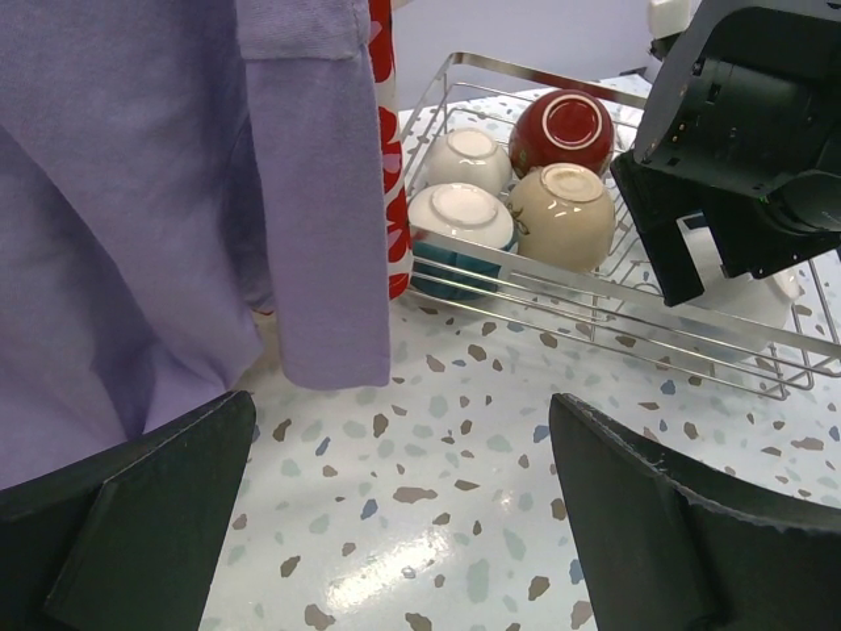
<question>Give the along-axis distance from the fingertip plane to the white bowl at (465, 157).</question>
<answer>395 millimeters</answer>
<question>Figure out whether the white bowl at (465, 157) lies left or right of the hand.</question>
<answer>right</answer>
<question>Measured only along the gripper's pointing direction, how far away from the fingertips is the beige bowl at (561, 209)?</question>
<answer>297 millimeters</answer>
<question>Is the beige bowl at (561, 209) sitting left or right of the fingertips?</question>
<answer>right</answer>
